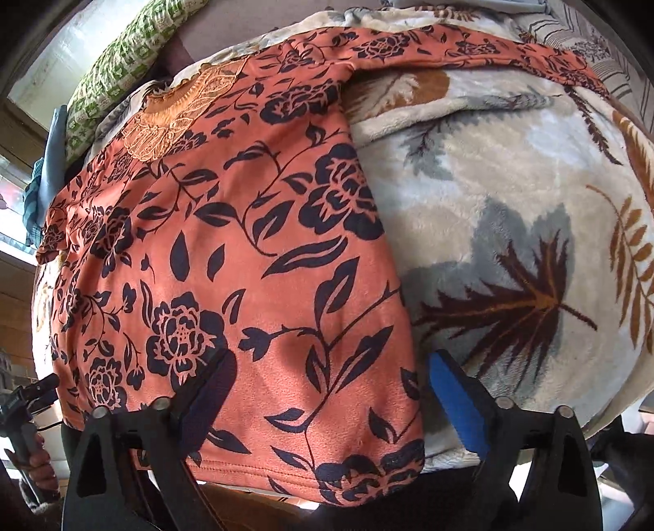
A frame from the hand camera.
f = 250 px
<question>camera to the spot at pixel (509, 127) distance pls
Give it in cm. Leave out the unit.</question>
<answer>14.8</answer>
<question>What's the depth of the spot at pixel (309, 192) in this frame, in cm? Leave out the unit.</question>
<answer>14.8</answer>
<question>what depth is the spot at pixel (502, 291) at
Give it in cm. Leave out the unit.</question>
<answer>12.1</answer>
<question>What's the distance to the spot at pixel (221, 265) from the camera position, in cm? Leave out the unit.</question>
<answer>15.0</answer>
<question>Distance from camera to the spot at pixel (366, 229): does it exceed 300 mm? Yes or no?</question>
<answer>No.</answer>
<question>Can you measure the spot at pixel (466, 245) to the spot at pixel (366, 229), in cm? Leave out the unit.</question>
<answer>6.2</answer>
